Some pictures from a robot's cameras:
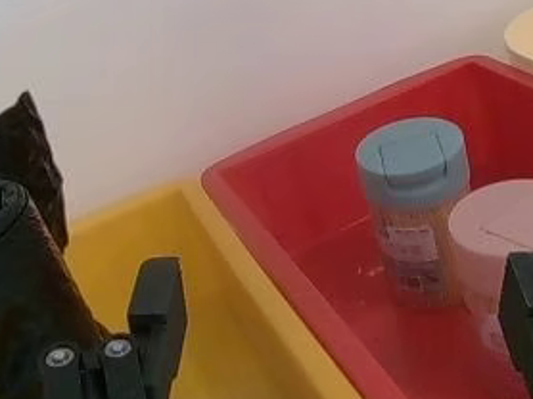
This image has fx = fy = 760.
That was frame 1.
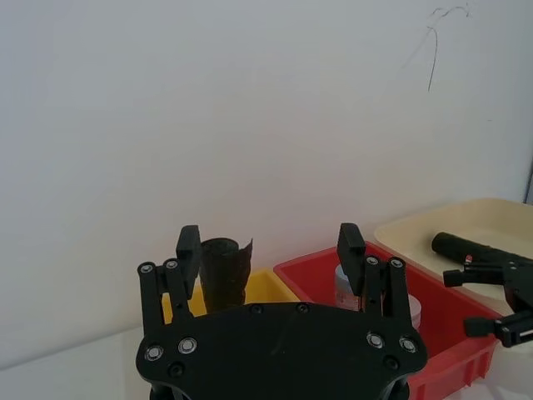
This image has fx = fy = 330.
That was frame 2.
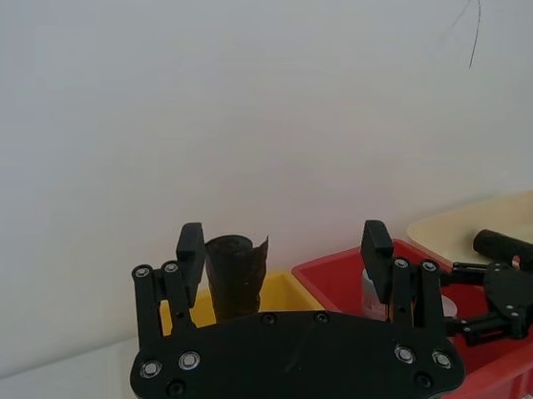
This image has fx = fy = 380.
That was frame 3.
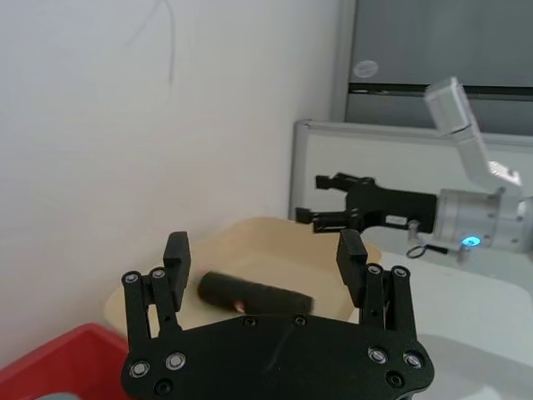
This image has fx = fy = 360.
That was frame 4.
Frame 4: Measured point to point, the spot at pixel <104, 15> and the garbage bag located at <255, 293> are 37.4 cm apart.
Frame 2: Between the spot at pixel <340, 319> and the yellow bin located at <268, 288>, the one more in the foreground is the spot at pixel <340, 319>.
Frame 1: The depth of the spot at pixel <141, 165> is 46.4 cm.
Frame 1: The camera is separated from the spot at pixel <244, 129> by 47.9 cm.
